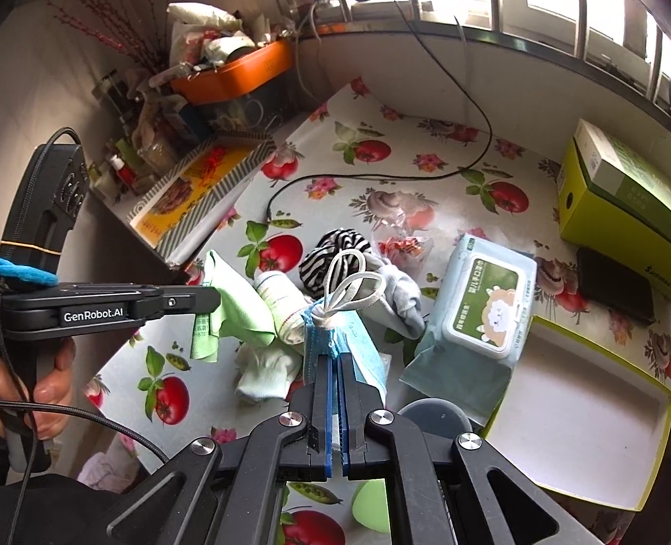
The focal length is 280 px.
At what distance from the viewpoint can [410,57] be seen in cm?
39.1

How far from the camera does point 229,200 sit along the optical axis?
50.0 cm

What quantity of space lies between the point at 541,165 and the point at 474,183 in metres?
0.166

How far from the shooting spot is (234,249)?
41.2 centimetres

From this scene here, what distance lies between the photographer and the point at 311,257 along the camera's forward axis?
0.317 meters

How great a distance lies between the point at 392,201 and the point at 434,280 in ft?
0.462

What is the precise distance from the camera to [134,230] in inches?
21.10

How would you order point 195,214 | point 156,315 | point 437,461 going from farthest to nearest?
point 195,214 > point 156,315 > point 437,461

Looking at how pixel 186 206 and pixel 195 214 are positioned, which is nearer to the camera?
pixel 195 214

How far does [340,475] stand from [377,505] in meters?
0.075

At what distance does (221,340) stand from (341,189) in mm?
285

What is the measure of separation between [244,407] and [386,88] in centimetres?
60.5

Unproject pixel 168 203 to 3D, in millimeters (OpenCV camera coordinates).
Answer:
(-379, -163, 548)

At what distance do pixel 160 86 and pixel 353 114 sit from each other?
543 millimetres

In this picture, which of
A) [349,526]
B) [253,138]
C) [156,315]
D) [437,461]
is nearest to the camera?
[437,461]

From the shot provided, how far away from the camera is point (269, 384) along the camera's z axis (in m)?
0.257

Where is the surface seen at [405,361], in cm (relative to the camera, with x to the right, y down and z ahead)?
(7.3, 9.2, 27.5)

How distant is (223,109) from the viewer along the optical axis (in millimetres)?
537

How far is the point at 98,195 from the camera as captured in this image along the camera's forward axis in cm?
72.0

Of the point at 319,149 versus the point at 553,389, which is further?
the point at 319,149

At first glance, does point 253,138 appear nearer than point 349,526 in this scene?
No

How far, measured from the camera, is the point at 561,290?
0.269 m

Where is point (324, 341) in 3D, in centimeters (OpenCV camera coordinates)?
(-0.5, 3.1, 12.3)
